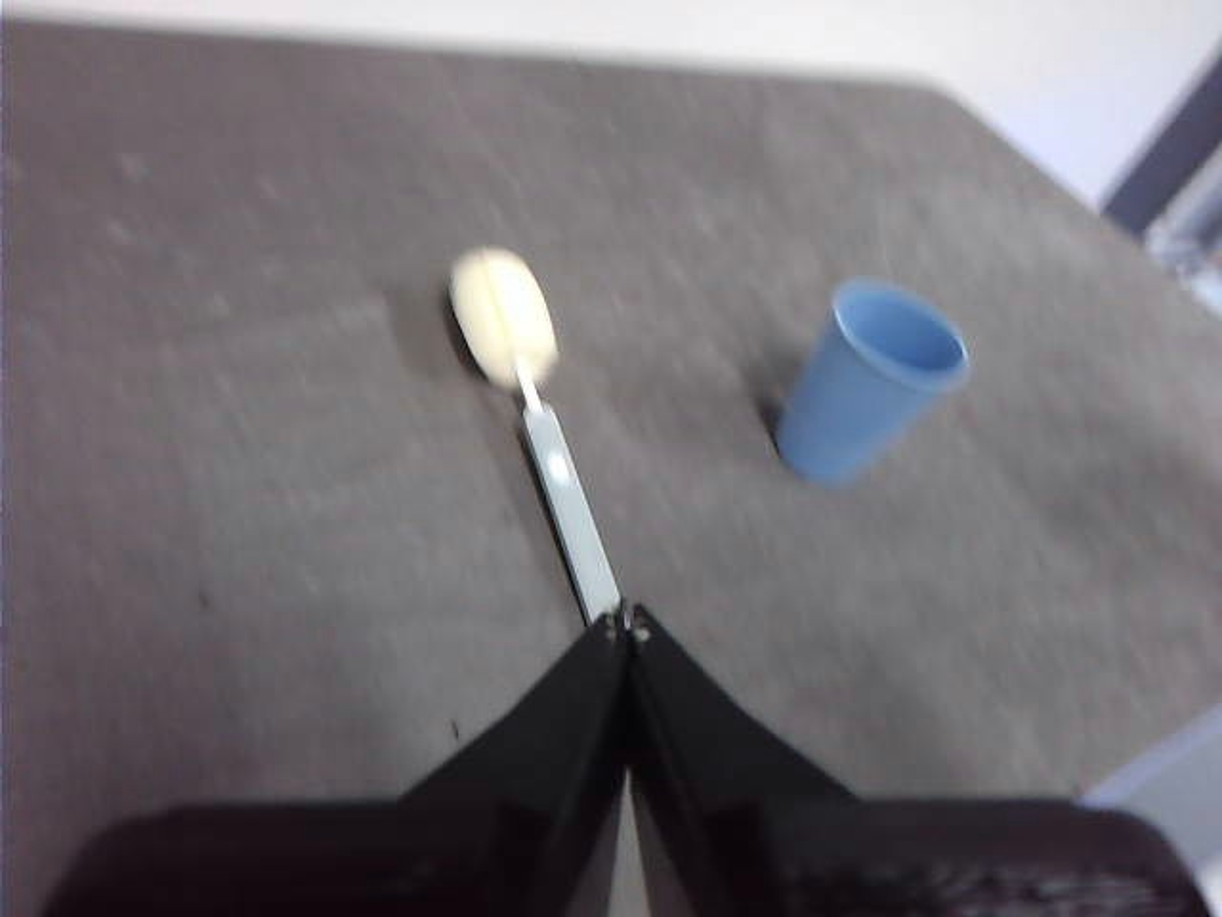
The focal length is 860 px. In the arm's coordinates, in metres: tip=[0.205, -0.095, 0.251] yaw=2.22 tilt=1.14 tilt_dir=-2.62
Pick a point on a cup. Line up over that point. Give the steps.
Cup: at (863, 400)
Spot straight below the gripper: below the image
Gap right in the image ≈ 0.182 m
Gap up in the image ≈ 0.281 m
Image right, in the arm's axes = (cos(yaw), sin(yaw)) = (cos(2.22), sin(2.22)) = (-0.605, 0.797)
Image up, in the arm's axes = (-sin(yaw), cos(yaw)) = (-0.797, -0.605)
Move = gap right × image right + gap up × image up = 0.182 × (-0.605, 0.797) + 0.281 × (-0.797, -0.605) = (-0.334, -0.025) m
New position = tip + move = (0.205, -0.095) + (-0.334, -0.025) = (-0.129, -0.120) m
Distance to move = √((-0.334)² + (-0.025)²) = 0.335 m
Lined up to begin with (within 0.02 m)? 0.335 ≥ 0.02, so no
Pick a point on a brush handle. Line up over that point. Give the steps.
Brush handle: at (592, 574)
Spot straight below the gripper: below the image
Gap right in the image ≈ 0.048 m
Gap up in the image ≈ 0.184 m
Image right, in the arm's axes = (cos(yaw), sin(yaw)) = (cos(2.22), sin(2.22)) = (-0.605, 0.797)
Image up, in the arm's axes = (-sin(yaw), cos(yaw)) = (-0.797, -0.605)
Move = gap right × image right + gap up × image up = 0.048 × (-0.605, 0.797) + 0.184 × (-0.797, -0.605) = (-0.176, -0.073) m
New position = tip + move = (0.205, -0.095) + (-0.176, -0.073) = (0.029, -0.168) m
Distance to move = √((-0.176)² + (-0.073)²) = 0.191 m
Lined up to begin with (within 0.02 m)? 0.191 ≥ 0.02, so no
